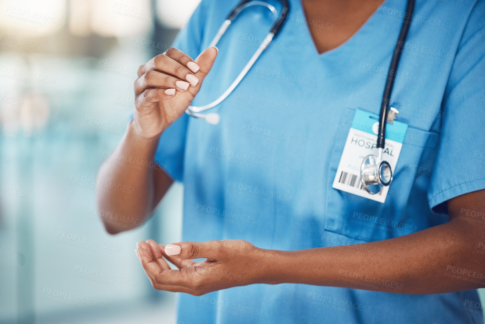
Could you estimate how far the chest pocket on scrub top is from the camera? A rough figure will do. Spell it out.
Fifty-nine centimetres
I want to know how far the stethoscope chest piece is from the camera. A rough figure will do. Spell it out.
Fifty-seven centimetres
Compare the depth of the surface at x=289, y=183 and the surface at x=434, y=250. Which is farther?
The surface at x=289, y=183
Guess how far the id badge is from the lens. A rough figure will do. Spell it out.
Fifty-nine centimetres
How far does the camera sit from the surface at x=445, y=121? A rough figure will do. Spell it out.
Fifty-seven centimetres
